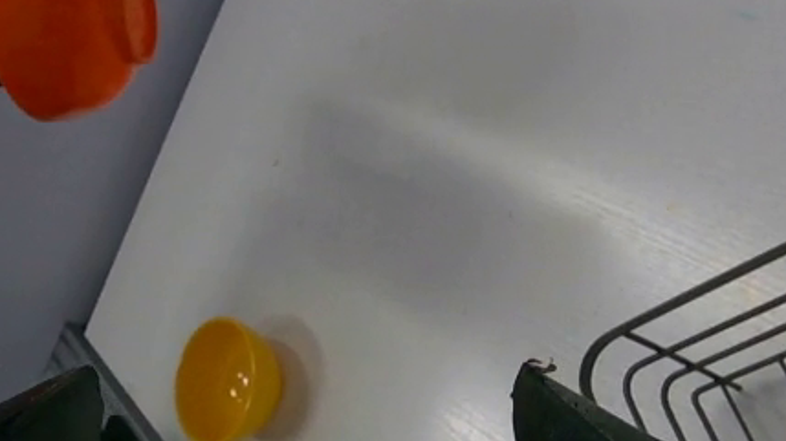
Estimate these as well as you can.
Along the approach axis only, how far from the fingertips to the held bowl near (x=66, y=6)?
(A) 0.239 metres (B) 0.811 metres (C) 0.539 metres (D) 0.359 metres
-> A
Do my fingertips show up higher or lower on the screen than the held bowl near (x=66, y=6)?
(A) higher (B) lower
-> B
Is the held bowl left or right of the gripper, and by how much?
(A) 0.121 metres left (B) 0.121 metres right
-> A
